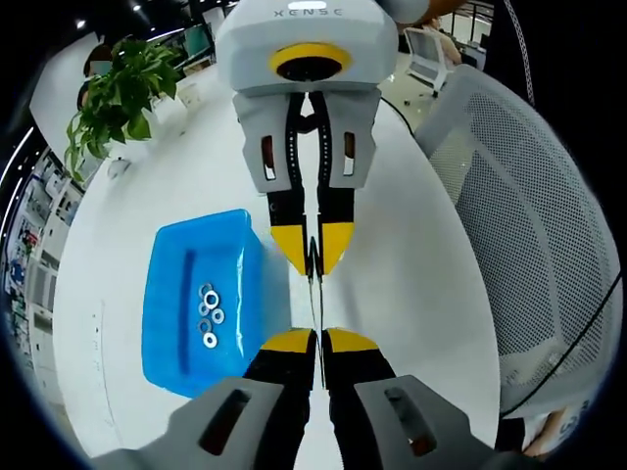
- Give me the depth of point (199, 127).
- 392 mm
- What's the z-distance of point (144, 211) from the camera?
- 282 mm
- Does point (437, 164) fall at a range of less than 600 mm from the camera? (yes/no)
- yes
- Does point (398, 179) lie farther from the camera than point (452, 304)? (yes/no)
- yes
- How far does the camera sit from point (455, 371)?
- 132 mm
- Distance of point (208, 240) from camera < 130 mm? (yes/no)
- no
